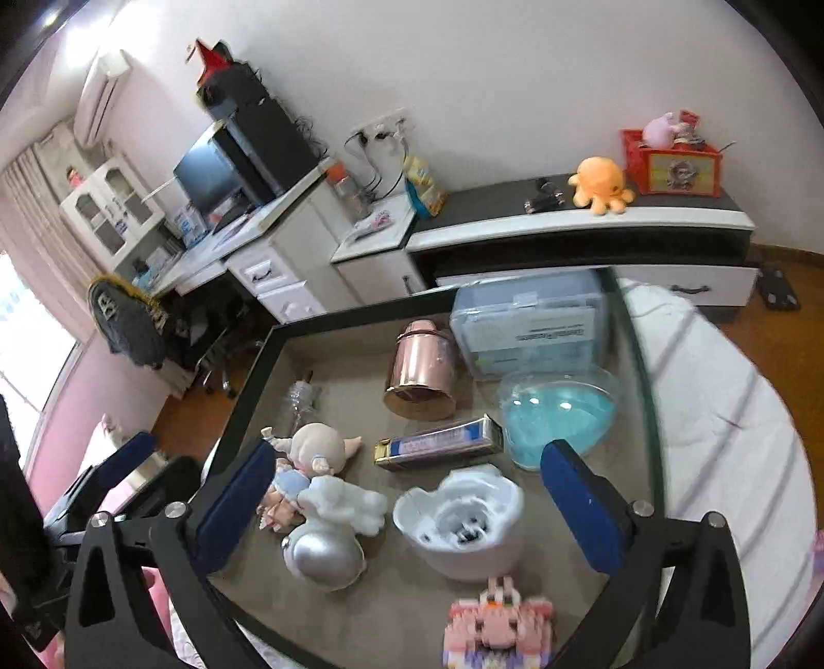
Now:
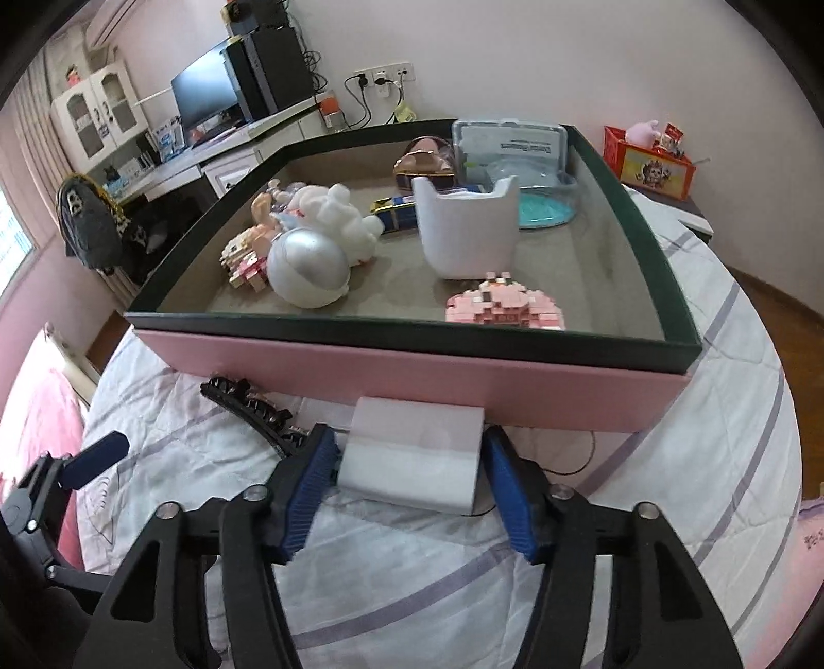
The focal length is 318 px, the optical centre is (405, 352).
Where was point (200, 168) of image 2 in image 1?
[222, 263]
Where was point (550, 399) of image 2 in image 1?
out of view
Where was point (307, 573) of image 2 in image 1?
out of view
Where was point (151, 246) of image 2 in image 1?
[194, 336]
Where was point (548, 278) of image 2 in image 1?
[564, 548]
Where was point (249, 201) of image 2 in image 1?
[254, 417]
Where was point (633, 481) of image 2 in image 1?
out of view
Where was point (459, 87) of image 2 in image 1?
[462, 125]
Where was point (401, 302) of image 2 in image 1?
[415, 581]
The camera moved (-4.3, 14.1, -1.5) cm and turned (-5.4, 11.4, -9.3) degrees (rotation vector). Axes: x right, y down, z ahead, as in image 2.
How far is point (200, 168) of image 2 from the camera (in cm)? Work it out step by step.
In image 1: (222, 263)
Lens distortion: too large to triangulate
Depth by eye ≈ 85.3 cm
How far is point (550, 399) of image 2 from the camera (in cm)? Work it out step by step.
In image 1: out of view, so can't triangulate
Depth by eye ≈ 10.0 cm
